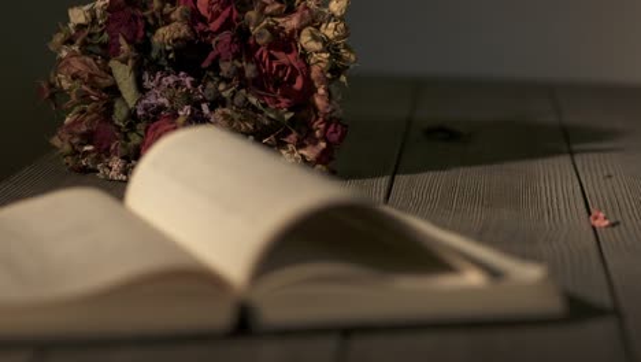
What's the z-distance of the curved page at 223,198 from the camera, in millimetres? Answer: 861 millimetres.
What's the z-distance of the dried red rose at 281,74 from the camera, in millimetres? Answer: 1119 millimetres.
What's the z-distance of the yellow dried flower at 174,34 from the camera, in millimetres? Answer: 1120 millimetres.
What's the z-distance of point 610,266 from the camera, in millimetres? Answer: 941 millimetres.
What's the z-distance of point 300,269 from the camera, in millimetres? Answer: 820 millimetres.
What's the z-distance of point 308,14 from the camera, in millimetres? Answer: 1119 millimetres.
